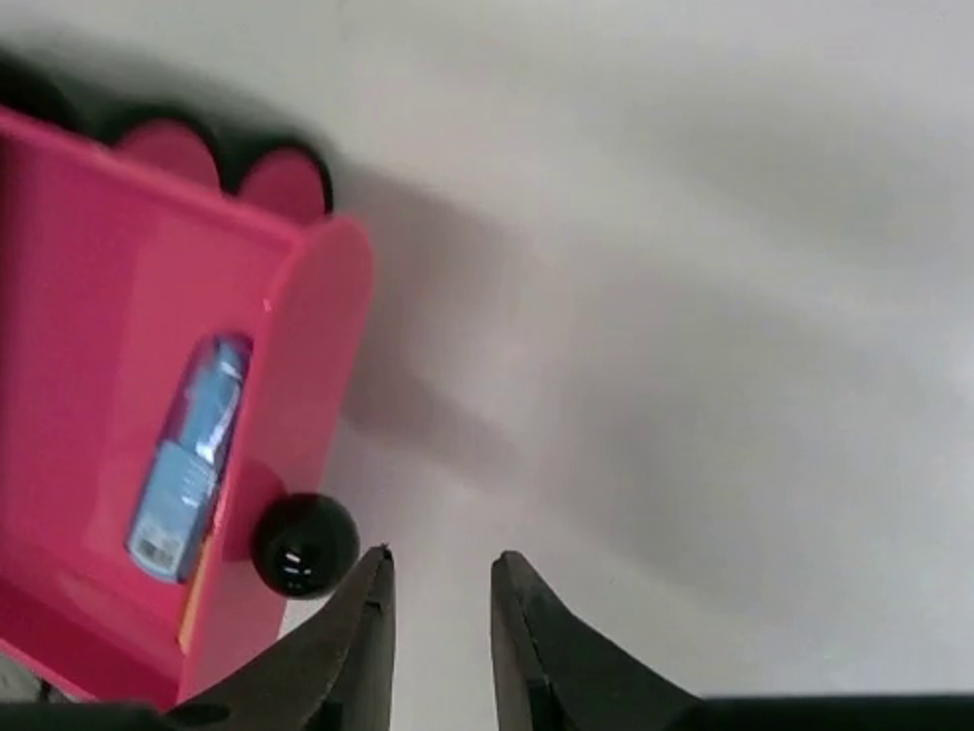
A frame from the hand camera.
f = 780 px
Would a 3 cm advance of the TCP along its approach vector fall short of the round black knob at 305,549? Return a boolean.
True
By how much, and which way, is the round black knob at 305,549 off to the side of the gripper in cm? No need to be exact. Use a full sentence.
Taken left-right from the claw, the round black knob at 305,549 is located 4 cm to the left.
